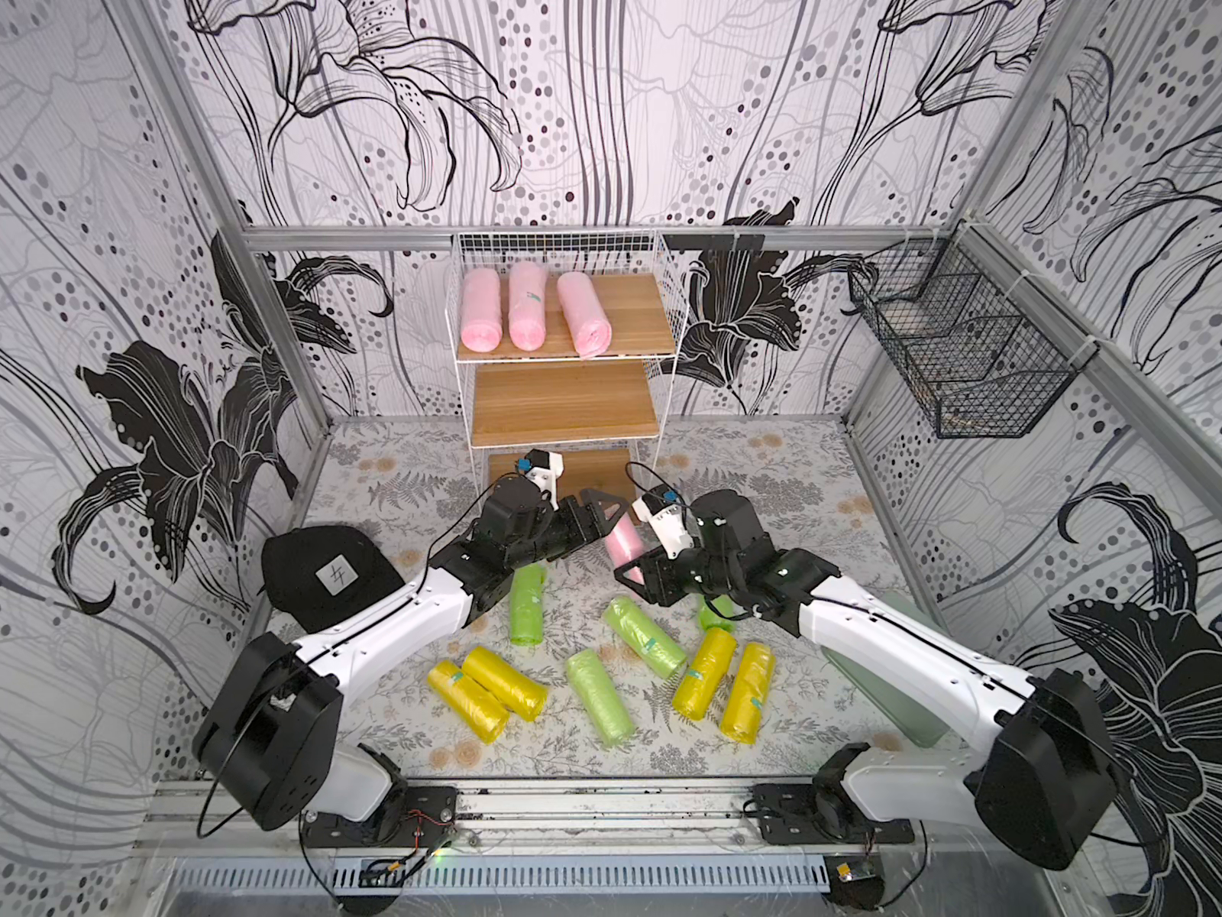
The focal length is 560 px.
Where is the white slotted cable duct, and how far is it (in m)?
(496, 873), 0.716 m
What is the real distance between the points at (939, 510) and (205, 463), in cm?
124.8
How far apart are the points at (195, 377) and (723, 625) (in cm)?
90.2
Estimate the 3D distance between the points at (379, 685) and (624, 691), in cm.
38.3
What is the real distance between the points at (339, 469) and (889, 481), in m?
1.14
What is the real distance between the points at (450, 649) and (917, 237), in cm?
103.5
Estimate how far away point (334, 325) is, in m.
1.09
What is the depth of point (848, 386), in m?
1.22
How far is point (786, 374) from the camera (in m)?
1.20
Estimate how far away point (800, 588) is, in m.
0.57
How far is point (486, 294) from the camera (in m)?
0.76
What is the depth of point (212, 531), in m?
0.89
